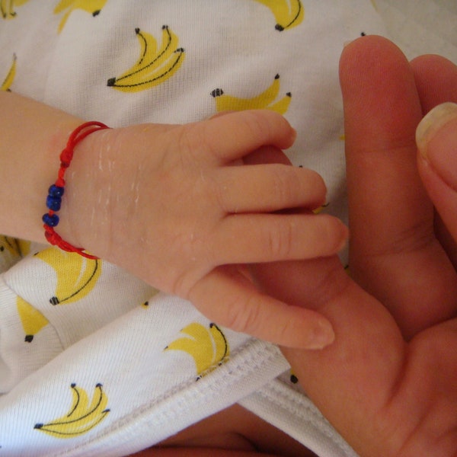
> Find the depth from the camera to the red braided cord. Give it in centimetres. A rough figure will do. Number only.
19
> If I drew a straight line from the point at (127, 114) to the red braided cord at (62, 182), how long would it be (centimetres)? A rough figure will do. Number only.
4
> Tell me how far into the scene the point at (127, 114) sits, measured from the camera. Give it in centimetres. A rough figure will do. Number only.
22
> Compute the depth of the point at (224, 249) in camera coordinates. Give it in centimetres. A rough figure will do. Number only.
17
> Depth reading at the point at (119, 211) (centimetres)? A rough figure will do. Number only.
19
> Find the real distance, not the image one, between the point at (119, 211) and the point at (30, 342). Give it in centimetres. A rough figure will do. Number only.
6
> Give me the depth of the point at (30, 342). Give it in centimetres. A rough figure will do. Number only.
22
